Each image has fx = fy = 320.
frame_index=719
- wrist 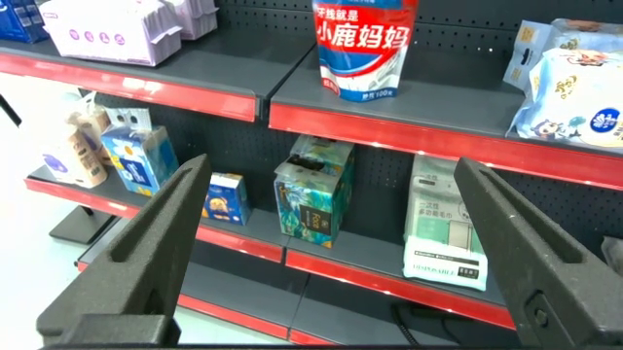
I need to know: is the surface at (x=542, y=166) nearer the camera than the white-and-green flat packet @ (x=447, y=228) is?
Yes.
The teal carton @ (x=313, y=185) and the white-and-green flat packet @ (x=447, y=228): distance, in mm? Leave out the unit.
313
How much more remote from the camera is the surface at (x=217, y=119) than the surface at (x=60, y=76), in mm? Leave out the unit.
287
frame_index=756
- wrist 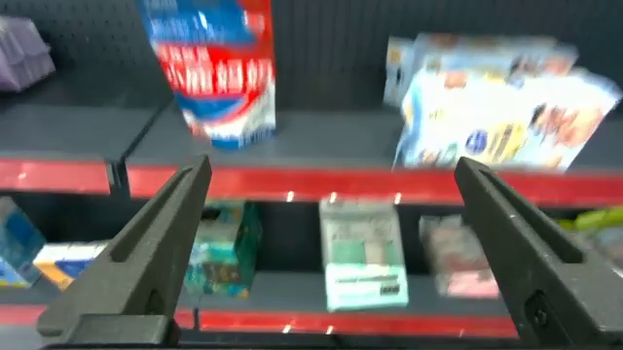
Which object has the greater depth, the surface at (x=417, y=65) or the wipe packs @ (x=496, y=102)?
surface at (x=417, y=65)
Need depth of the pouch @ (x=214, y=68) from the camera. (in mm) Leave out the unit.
371
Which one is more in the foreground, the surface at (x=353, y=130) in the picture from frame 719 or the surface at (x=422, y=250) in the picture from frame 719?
surface at (x=353, y=130) in the picture from frame 719
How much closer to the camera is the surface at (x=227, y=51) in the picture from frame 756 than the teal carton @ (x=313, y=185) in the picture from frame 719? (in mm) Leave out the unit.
280
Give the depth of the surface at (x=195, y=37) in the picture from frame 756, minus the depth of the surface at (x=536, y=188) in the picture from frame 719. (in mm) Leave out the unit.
-393
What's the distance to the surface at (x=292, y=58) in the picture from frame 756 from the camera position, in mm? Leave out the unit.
602
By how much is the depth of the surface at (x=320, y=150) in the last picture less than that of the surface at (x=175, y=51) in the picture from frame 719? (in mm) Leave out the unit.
175
